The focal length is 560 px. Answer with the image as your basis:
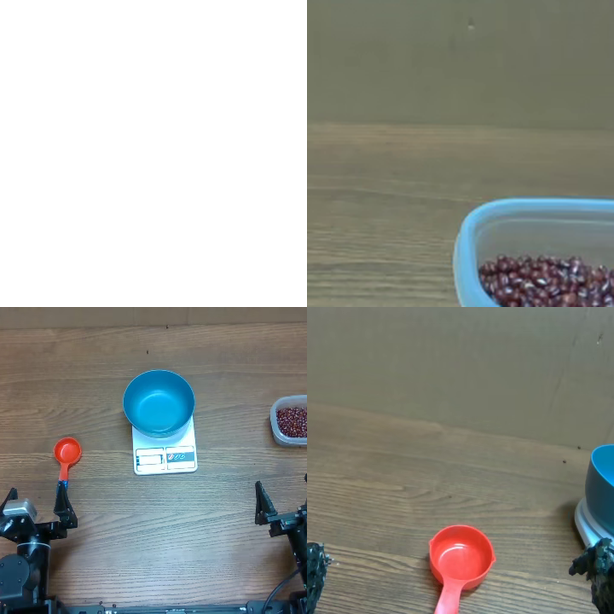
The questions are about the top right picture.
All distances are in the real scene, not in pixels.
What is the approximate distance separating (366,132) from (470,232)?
308mm

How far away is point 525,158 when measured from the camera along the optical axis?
1.890 feet

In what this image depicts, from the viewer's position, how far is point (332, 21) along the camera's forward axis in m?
0.576

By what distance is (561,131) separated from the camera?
63.6cm

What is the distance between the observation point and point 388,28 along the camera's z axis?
1.911 ft

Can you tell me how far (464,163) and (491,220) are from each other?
21.6 centimetres

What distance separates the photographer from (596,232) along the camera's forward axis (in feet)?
1.187

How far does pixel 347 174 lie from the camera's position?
0.521m

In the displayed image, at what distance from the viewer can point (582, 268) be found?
1.157 feet

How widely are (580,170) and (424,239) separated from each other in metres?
0.190

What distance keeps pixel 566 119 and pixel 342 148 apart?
24.2 cm

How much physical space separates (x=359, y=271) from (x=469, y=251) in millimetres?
122

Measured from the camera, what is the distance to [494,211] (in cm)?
34.4

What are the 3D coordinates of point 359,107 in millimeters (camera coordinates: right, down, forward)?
(-114, -52, 620)

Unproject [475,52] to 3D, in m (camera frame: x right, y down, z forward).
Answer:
(0.013, -0.105, 0.599)

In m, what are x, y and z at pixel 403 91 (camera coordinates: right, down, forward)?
(-0.063, -0.068, 0.614)

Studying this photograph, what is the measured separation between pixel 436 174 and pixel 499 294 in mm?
226

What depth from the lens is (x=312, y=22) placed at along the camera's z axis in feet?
1.888
